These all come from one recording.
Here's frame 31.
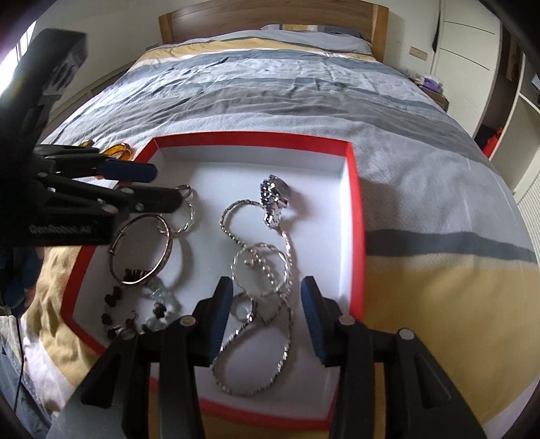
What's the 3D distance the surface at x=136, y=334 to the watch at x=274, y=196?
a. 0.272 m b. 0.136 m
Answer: b
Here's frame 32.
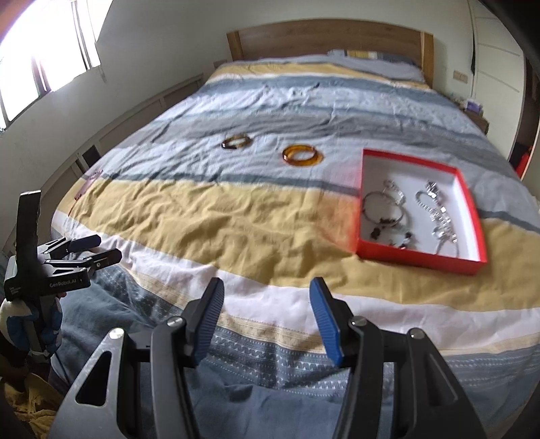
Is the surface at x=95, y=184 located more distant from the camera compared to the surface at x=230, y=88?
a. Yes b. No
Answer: b
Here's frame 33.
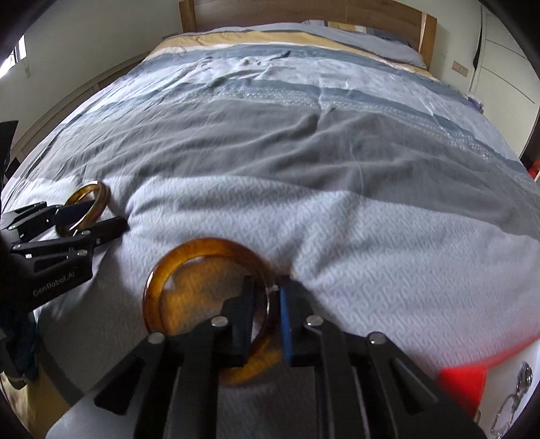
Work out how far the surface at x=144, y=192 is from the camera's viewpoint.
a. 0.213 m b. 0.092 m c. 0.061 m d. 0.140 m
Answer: d
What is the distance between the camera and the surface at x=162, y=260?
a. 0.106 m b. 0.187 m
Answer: a
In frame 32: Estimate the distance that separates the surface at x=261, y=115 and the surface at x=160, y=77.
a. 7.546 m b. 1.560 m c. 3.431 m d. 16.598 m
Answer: b
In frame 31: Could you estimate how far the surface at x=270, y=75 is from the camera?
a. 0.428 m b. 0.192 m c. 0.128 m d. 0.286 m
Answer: a
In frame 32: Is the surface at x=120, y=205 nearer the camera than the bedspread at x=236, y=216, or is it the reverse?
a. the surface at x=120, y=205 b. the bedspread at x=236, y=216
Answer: b
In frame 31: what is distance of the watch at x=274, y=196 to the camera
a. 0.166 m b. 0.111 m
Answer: a
